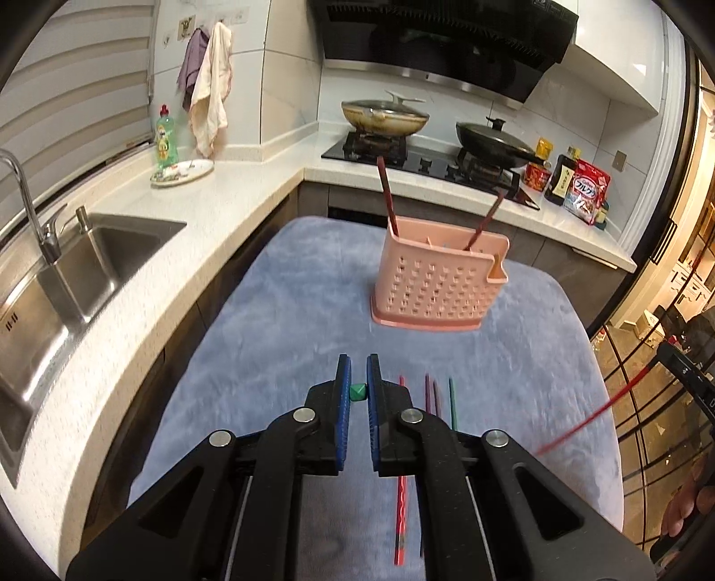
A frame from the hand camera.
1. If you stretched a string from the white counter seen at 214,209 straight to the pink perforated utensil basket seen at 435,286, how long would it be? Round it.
45 centimetres.
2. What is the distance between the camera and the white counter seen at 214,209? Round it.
49 centimetres.
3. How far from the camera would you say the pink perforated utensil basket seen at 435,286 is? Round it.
35 centimetres.
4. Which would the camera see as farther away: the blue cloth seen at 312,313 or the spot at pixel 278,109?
The spot at pixel 278,109.
